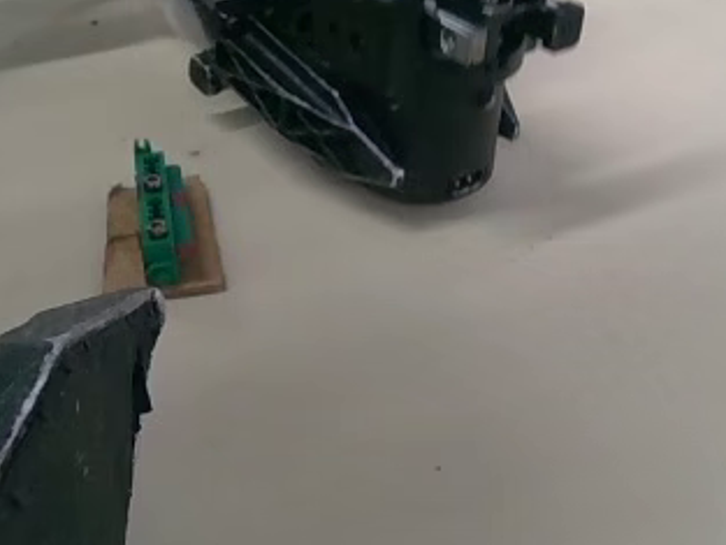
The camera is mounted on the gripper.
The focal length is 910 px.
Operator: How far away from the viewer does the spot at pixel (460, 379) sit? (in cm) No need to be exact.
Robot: Roughly 22 cm.
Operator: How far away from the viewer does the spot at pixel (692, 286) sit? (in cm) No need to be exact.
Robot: Roughly 25 cm.
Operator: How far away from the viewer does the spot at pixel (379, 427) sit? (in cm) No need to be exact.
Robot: Roughly 21 cm.
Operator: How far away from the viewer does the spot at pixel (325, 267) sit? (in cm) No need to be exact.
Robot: Roughly 25 cm.
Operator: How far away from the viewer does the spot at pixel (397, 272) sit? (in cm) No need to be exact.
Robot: Roughly 25 cm.
